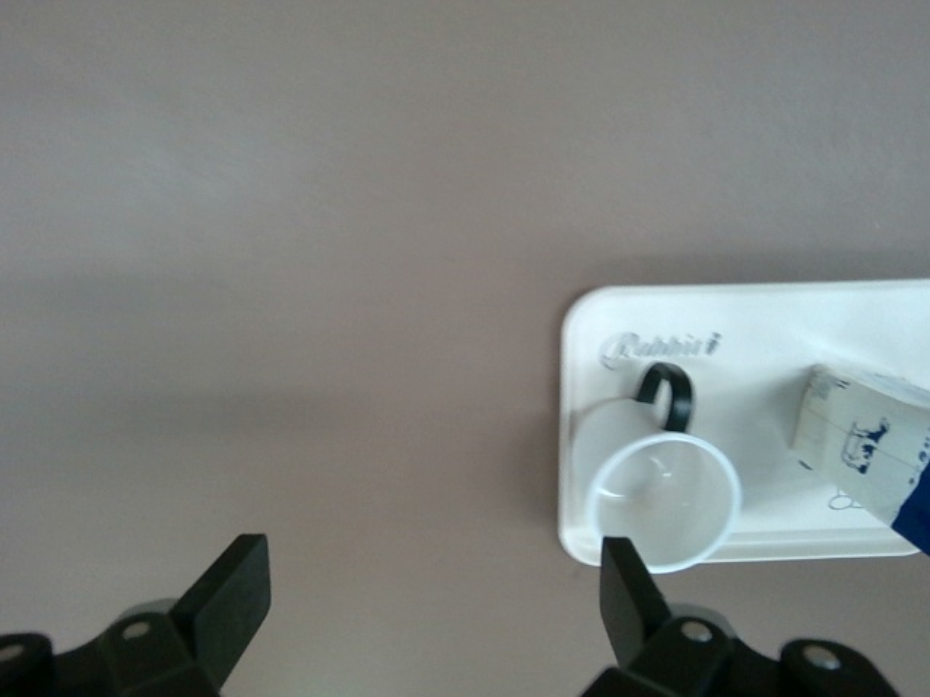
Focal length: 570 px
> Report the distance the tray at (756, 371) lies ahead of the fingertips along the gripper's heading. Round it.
Around 25 cm
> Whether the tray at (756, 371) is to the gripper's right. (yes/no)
Yes
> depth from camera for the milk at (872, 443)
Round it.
Around 35 cm
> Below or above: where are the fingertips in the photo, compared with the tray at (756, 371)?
Below
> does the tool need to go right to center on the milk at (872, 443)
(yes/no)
Yes
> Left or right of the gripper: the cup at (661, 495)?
Right
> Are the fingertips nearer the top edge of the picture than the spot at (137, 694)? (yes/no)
Yes
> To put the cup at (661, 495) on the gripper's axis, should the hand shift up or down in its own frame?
Down
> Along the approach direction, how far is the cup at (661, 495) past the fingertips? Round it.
Around 26 cm
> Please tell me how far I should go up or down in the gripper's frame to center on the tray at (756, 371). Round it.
3 cm up
